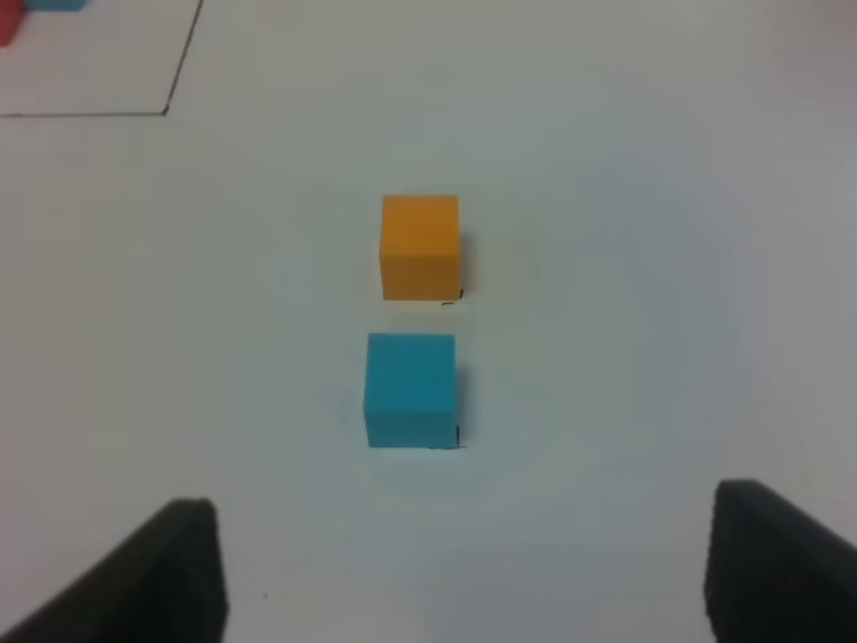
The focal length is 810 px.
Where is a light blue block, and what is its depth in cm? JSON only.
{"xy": [411, 389], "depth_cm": 36.8}
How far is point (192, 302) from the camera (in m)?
0.45
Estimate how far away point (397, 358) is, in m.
0.38
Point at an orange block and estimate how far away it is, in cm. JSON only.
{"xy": [419, 245], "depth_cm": 41.4}
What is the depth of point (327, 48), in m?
0.57
